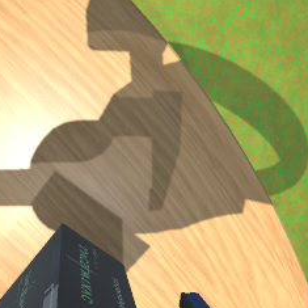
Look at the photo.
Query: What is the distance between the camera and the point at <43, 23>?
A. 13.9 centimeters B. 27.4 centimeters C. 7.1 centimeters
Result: A
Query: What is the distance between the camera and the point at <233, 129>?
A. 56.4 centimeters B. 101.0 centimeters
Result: B
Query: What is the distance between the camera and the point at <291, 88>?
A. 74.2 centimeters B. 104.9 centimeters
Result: B
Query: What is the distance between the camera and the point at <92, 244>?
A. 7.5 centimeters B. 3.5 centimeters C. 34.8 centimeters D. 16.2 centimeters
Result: D
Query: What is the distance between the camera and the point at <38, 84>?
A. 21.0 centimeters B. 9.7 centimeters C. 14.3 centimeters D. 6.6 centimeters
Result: C
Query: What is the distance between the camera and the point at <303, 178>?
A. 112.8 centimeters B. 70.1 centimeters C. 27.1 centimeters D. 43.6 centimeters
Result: A
